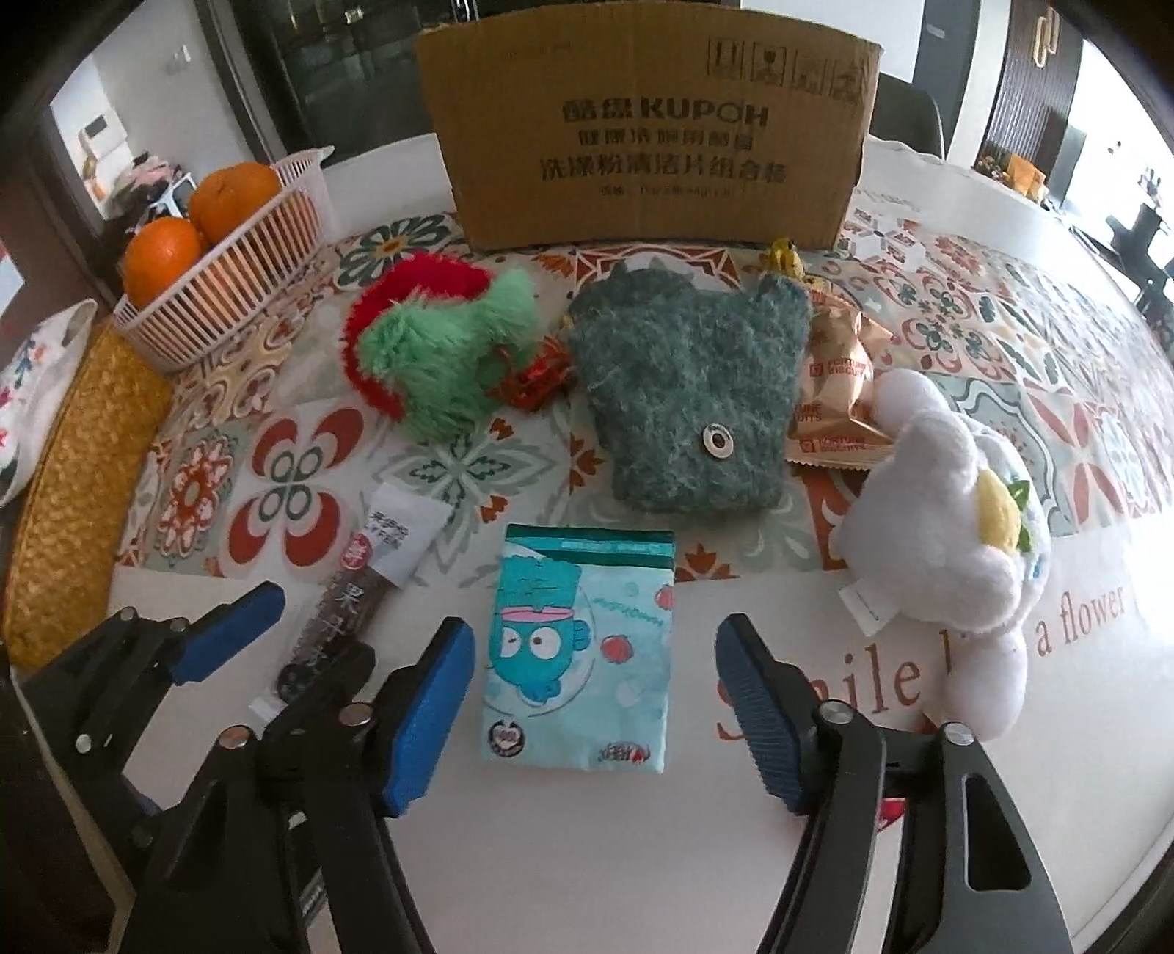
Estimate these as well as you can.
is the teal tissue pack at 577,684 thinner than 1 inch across No.
